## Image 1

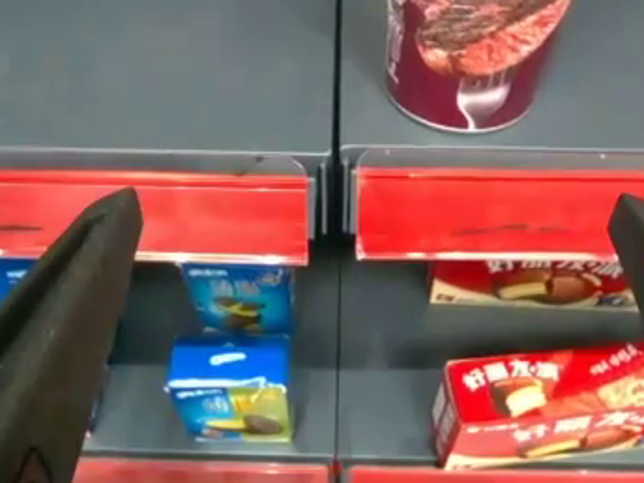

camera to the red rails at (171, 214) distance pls approximately 0.247 meters
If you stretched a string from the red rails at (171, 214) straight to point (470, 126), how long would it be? approximately 0.123 meters
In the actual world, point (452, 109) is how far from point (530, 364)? approximately 0.303 meters
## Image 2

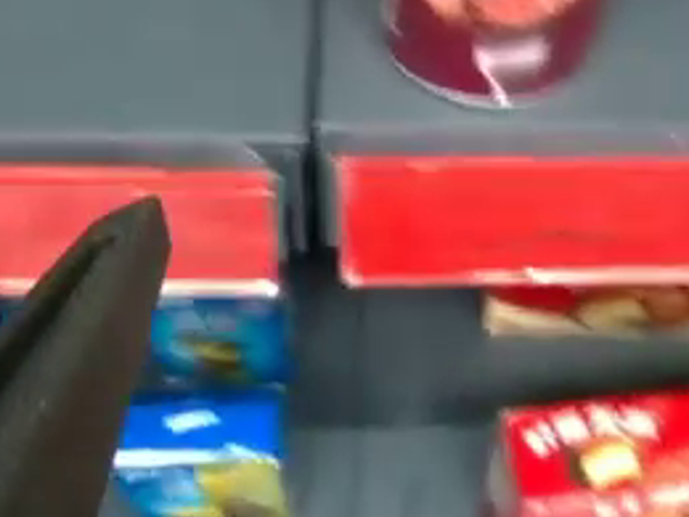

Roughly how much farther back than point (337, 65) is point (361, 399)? approximately 0.320 meters
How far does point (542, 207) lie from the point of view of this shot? approximately 0.240 meters
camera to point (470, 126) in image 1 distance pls approximately 0.236 meters
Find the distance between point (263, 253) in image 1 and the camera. approximately 0.253 meters
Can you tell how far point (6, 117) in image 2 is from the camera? approximately 0.255 meters
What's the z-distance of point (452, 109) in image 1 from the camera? approximately 0.231 meters
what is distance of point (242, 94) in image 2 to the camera approximately 0.255 meters
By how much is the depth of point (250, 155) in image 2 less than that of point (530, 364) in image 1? 0.225 meters
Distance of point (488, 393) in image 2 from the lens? approximately 0.571 meters
